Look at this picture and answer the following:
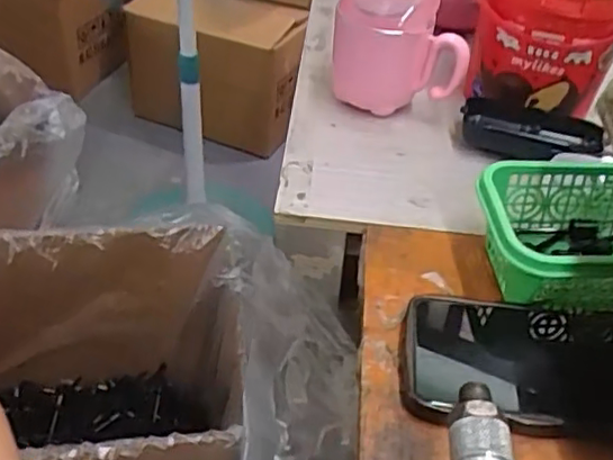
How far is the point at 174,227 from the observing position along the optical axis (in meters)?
0.844

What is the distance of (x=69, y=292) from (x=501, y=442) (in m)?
0.748

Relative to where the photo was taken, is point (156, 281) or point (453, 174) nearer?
point (453, 174)

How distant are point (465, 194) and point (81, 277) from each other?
0.579m

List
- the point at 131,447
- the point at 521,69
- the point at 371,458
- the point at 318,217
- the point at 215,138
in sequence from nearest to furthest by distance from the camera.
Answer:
the point at 371,458 < the point at 318,217 < the point at 521,69 < the point at 131,447 < the point at 215,138

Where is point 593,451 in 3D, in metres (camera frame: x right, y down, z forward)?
(0.142, 0.110, 0.343)

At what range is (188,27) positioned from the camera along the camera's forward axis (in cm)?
118.4

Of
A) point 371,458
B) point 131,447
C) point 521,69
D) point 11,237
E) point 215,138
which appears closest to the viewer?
point 371,458

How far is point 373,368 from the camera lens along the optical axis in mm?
378

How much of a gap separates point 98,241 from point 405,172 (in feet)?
1.481

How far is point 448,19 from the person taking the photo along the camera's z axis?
651mm

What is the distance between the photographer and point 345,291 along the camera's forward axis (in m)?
1.350

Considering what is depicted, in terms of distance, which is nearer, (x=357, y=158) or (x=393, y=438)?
(x=393, y=438)

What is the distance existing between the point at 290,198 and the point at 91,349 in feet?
1.905

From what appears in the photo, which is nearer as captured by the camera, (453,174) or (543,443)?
(543,443)

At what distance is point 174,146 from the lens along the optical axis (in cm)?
183.3

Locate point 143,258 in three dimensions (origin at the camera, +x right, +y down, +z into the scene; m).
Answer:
(-0.200, 0.034, 0.843)

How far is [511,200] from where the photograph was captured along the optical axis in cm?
44.2

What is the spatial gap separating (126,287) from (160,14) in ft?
3.260

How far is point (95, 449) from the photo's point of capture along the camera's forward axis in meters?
0.602

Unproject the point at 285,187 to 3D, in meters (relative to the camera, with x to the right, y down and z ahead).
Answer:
(-0.015, -0.031, 0.495)

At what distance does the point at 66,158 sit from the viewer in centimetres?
113.8

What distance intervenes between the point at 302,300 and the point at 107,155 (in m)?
1.020
